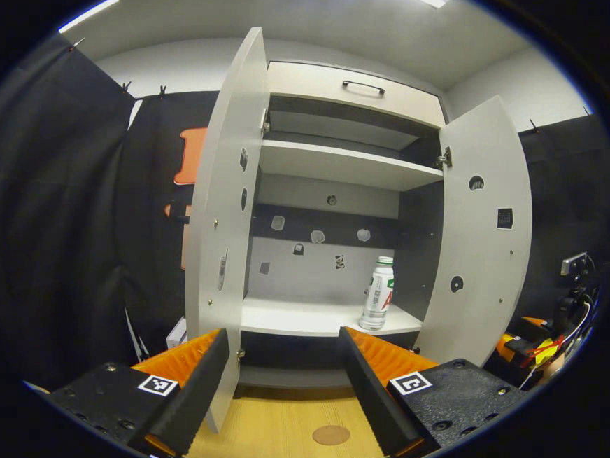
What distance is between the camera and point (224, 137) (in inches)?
7.79

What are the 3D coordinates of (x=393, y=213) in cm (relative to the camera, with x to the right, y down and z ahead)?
(31.7, -6.2, 75.4)

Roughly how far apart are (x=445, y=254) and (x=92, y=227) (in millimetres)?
1185

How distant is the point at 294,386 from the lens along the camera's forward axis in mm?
473

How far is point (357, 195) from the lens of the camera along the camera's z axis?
74.4 cm

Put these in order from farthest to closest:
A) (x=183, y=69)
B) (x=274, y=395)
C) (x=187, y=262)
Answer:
(x=183, y=69) → (x=274, y=395) → (x=187, y=262)

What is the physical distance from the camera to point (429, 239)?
55.3cm

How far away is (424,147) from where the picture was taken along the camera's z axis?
0.574m

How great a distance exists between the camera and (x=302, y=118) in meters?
0.581

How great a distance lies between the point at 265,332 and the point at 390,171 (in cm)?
53.3

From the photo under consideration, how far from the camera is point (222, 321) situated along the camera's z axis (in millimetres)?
260

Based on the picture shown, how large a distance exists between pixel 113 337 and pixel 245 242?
0.938 meters

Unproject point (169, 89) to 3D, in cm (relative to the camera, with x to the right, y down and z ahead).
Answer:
(-71.7, -87.4, 82.4)

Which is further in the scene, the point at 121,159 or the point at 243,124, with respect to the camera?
the point at 121,159

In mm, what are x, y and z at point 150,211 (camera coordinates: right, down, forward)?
(-684, -89, 819)

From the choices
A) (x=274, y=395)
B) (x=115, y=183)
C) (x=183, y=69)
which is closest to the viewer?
(x=274, y=395)

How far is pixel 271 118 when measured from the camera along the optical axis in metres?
0.594

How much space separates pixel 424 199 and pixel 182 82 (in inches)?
51.95

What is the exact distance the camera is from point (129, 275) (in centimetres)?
75.1

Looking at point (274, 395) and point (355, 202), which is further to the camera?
point (355, 202)

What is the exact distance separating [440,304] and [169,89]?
5.065ft

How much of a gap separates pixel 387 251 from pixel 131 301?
1129mm

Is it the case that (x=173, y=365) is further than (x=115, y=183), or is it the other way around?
(x=115, y=183)
